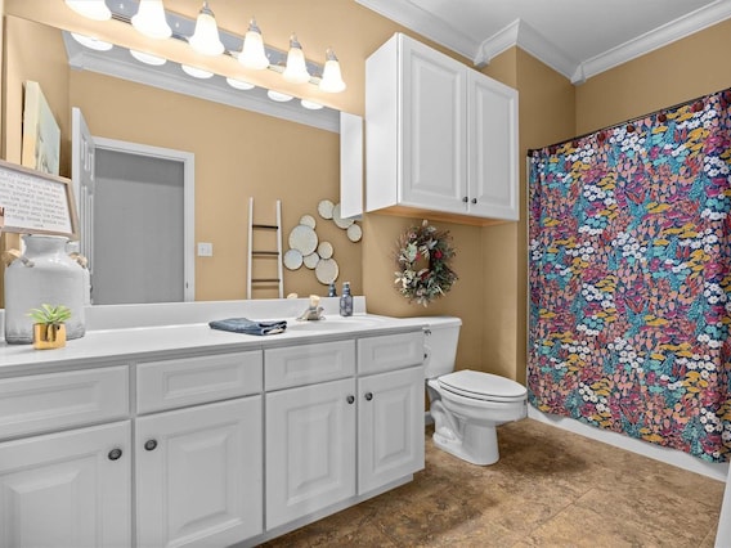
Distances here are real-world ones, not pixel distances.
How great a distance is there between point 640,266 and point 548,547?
1.55m

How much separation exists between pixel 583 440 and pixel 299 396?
1926 mm

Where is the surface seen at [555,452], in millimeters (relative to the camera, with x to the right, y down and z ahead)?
(1101, 1032, 2274)

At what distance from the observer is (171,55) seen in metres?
1.77

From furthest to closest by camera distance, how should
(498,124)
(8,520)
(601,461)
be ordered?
(498,124) → (601,461) → (8,520)

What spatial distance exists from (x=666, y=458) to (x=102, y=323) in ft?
9.31

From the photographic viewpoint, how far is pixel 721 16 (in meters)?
2.37

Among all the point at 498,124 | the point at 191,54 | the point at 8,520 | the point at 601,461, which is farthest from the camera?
the point at 498,124

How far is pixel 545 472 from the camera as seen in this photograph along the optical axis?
2.04m

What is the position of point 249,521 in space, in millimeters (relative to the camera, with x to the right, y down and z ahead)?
(-401, 858, 1399)

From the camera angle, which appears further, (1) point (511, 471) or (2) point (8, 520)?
(1) point (511, 471)

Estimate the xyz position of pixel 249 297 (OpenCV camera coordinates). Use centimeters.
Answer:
(-55, 11, 191)

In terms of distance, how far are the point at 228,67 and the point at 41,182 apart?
938 mm

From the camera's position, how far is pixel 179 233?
173 cm

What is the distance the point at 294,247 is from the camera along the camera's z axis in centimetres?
206

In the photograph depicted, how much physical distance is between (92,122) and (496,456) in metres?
2.44

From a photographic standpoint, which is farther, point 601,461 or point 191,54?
point 601,461

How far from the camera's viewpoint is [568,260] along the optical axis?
255 centimetres

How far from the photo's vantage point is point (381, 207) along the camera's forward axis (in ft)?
7.36

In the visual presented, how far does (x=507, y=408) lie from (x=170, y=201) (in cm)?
185

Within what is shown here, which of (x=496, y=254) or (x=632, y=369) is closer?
(x=632, y=369)

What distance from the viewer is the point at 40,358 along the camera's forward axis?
43.1 inches

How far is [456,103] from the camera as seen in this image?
2.36 m
